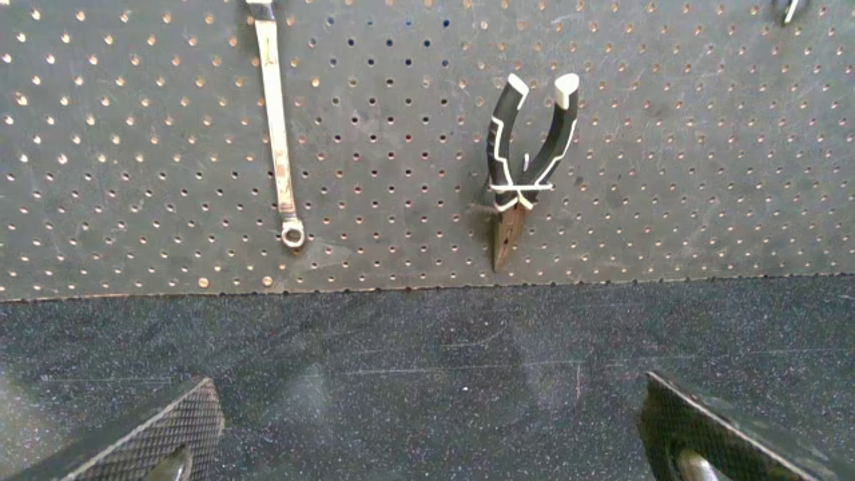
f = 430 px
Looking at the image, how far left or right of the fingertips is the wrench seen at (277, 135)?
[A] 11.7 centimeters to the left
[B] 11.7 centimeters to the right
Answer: A
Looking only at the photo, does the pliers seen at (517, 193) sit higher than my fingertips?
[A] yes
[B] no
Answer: A
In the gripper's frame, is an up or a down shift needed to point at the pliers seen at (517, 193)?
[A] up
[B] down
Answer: B
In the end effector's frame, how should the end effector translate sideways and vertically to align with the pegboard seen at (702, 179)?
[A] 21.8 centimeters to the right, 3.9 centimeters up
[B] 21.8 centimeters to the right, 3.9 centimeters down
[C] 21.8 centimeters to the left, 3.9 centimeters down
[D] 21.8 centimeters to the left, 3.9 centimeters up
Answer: B
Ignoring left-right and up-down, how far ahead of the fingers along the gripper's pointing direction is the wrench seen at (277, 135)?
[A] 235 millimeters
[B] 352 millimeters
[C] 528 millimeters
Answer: A
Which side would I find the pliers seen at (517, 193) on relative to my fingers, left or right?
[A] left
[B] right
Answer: B
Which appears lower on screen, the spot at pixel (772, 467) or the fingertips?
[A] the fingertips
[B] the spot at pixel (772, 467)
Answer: B
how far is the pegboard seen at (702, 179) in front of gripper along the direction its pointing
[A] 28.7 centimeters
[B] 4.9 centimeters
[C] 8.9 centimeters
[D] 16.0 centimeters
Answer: A
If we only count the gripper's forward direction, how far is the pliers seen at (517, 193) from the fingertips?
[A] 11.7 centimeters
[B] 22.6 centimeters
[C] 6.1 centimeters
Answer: B
